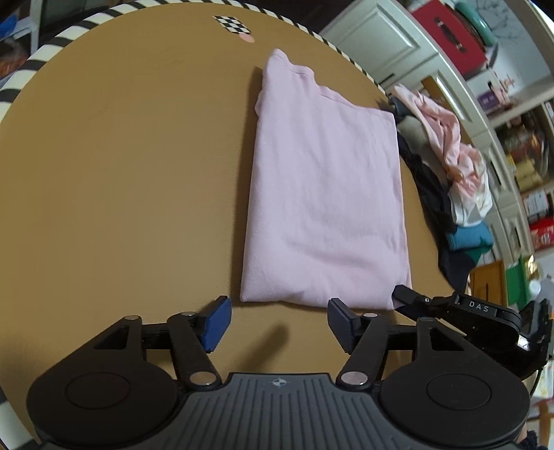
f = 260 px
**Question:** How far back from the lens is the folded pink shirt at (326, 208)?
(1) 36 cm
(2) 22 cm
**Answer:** 2

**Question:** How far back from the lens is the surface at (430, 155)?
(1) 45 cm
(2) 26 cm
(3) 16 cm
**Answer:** 1

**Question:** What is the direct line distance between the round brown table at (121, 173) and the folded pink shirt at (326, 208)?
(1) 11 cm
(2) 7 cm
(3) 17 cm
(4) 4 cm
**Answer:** 3

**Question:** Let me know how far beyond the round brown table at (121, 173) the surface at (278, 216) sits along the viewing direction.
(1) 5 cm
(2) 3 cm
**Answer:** 1

